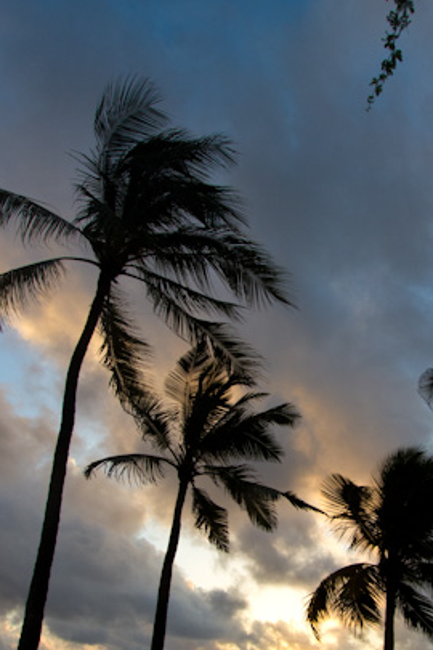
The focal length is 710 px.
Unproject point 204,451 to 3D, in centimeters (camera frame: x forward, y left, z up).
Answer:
(1721, 30, -309)

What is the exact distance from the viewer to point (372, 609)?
56.2 feet

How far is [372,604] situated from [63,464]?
29.7 ft

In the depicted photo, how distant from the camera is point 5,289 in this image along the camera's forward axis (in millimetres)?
13828

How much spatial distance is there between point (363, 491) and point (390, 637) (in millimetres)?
3639

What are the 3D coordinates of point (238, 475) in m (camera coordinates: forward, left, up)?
(17.00, -0.51, -3.65)

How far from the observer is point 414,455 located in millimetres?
17536

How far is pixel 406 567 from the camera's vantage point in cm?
1704

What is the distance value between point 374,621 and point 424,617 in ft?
4.18

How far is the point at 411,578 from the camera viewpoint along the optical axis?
17009mm

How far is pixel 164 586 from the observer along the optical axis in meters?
15.7

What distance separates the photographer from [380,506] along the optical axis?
1732 cm

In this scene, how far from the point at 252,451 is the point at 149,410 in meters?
2.78

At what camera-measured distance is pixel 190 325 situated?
15.3 m

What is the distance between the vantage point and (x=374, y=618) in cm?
1717

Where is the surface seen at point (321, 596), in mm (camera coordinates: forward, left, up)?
(17406, -2653, -6933)
